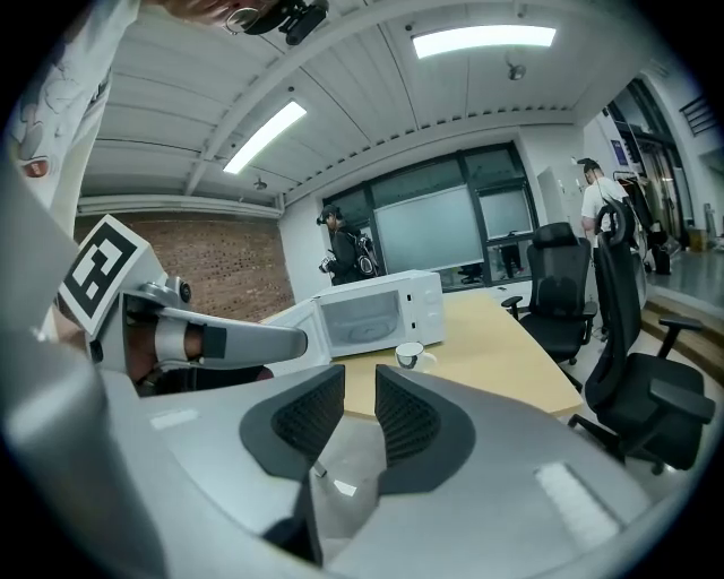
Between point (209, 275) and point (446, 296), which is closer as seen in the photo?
point (446, 296)

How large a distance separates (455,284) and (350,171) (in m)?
2.557

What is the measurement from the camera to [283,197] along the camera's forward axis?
319.8 cm

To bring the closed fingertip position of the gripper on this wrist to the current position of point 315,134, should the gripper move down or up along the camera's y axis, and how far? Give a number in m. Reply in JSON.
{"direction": "up", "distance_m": 2.044}

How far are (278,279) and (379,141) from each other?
320.9 cm

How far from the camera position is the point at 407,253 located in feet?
9.299

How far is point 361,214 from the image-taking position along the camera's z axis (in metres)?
3.094

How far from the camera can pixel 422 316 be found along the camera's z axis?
0.552 metres

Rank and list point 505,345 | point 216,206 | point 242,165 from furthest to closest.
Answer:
point 216,206 > point 242,165 > point 505,345

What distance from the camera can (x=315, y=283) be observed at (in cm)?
345.8

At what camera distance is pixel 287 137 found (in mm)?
1666

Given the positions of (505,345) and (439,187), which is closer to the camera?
(505,345)

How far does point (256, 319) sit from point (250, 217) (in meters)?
2.014

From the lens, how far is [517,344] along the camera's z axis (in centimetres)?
40.6

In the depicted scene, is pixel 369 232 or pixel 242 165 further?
pixel 369 232

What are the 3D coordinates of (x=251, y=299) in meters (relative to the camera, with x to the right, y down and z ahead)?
(-2.089, 0.239, 2.872)

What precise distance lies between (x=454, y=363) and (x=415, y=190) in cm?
290.2

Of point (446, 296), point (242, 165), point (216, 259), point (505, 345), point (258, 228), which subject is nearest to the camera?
point (505, 345)

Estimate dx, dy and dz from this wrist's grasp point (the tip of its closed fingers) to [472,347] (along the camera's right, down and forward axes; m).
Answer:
(0.359, 0.146, 0.376)

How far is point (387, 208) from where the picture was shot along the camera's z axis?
9.277ft

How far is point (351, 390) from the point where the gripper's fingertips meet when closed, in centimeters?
39.8

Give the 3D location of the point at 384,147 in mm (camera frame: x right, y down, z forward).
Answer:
(319, -2147, 2212)

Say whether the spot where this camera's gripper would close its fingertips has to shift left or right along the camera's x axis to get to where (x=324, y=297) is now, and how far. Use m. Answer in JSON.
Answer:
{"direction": "left", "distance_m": 0.130}

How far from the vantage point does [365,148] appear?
90.60 inches

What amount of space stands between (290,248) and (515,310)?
12.686 feet

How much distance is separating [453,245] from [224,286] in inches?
149.94

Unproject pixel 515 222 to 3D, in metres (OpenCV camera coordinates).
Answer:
(2.253, -0.953, 1.958)
